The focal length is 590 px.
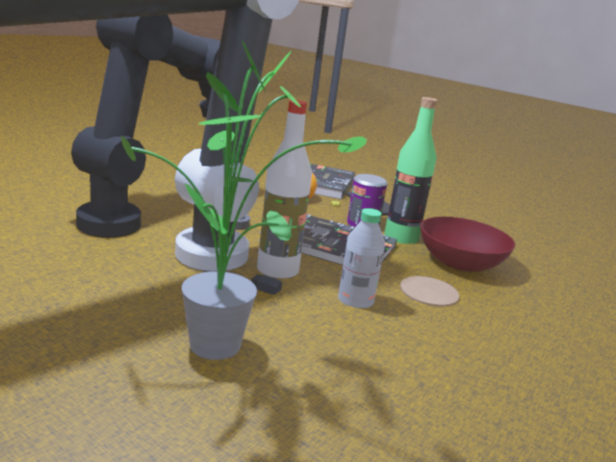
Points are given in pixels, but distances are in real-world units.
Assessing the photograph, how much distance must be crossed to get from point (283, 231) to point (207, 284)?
14.9cm

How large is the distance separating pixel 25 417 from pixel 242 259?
470 mm

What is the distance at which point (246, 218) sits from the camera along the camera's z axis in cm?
122.6

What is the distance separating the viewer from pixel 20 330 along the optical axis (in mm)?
793

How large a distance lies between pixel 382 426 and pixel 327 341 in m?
0.185

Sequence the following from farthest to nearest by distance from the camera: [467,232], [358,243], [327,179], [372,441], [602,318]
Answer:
[327,179]
[467,232]
[602,318]
[358,243]
[372,441]

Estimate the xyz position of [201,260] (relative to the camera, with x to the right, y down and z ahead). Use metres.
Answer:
(-0.182, 0.050, 1.010)

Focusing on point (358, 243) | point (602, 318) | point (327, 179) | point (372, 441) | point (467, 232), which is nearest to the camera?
point (372, 441)

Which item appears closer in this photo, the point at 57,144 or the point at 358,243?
the point at 358,243

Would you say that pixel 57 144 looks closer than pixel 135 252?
No

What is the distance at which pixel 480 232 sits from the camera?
1251mm

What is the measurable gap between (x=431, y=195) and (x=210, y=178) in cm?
80.4

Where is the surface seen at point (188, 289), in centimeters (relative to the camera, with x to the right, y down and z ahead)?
(-15.7, 7.6, 77.4)

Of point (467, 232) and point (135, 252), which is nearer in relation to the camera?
point (135, 252)

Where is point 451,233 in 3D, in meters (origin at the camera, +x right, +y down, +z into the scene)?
(0.307, 0.005, 1.261)

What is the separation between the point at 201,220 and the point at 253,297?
28.7 cm

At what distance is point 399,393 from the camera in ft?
2.533

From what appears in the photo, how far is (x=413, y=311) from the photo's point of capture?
0.983m

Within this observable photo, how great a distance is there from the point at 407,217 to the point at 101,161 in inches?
24.04

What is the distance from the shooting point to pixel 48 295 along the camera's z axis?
2.905 feet

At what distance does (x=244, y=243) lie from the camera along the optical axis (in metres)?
1.064

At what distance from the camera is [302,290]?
1.003m

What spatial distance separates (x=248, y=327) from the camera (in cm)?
87.2
